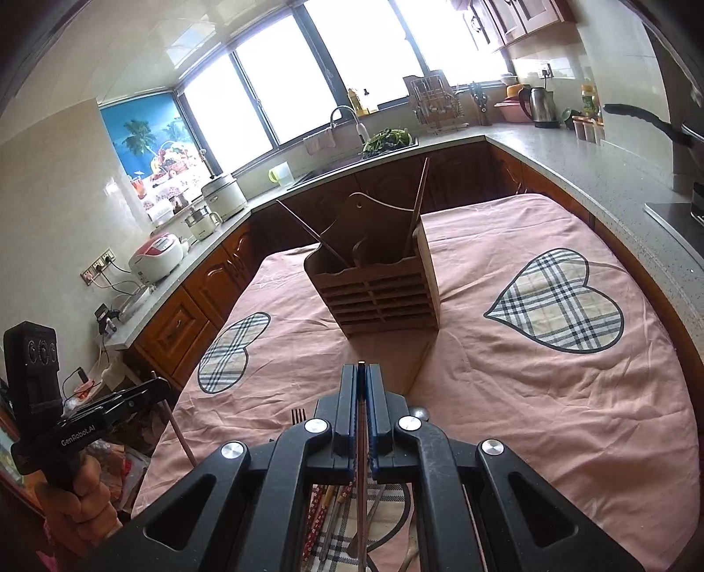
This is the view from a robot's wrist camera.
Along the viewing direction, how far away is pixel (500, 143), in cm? 82.7 centimeters
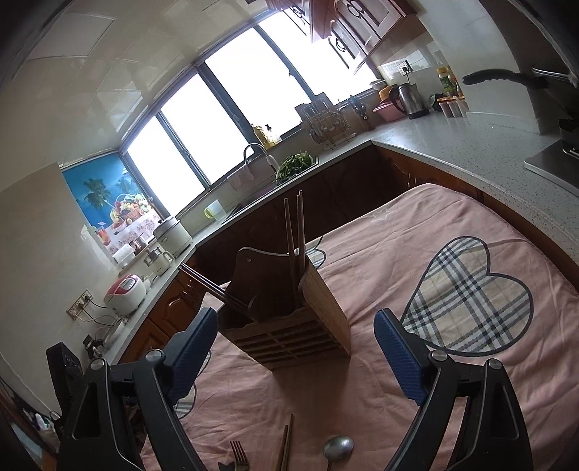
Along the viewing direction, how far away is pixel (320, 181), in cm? 125.9 centimeters
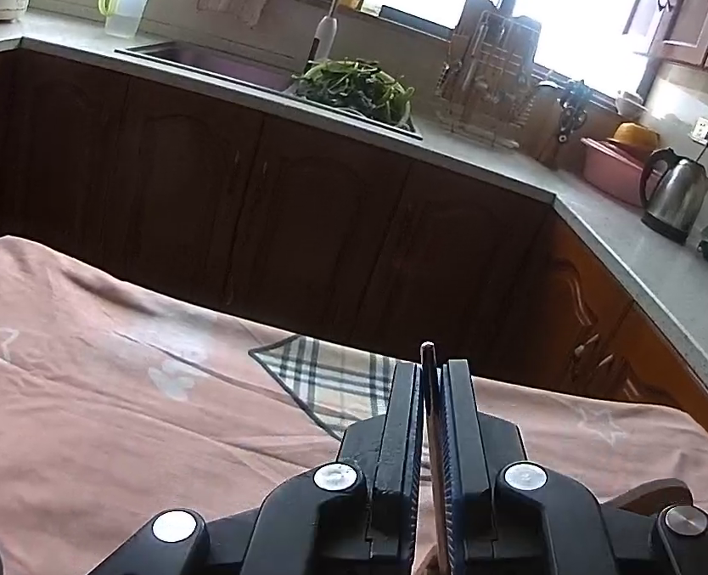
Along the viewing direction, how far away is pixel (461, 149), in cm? 126.2 centimeters
